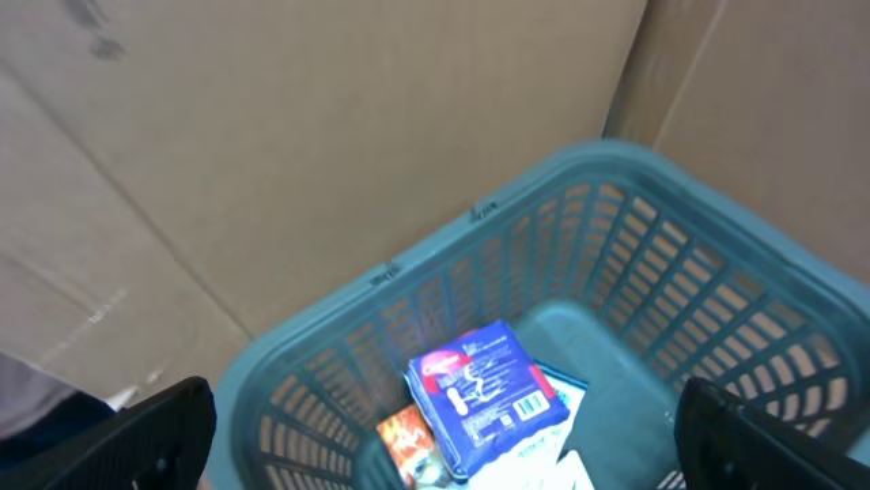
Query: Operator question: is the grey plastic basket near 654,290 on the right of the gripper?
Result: Yes
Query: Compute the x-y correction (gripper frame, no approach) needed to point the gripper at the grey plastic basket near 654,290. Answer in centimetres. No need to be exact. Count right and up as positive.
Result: [23, -17]
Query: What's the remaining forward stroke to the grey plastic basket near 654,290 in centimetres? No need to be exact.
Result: 32
